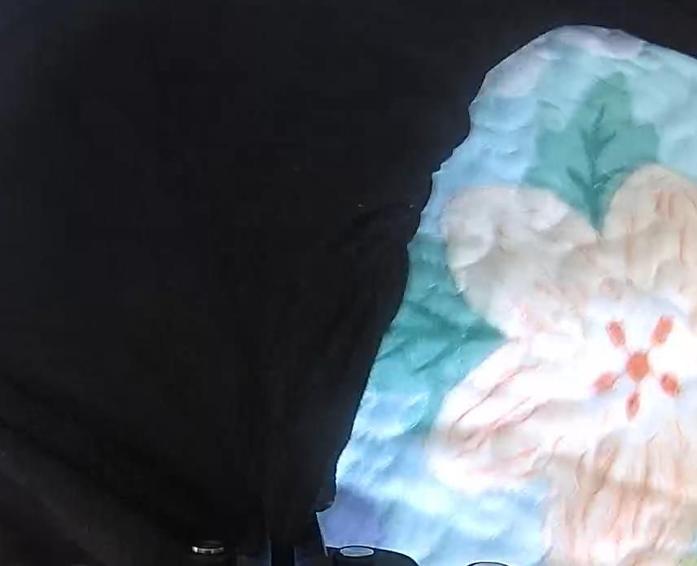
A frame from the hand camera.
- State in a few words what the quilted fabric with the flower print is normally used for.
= covering a bed
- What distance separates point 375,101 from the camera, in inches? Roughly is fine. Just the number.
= 8
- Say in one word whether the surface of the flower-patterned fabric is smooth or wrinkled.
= wrinkled
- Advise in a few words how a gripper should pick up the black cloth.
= pinch a fold and lift gently
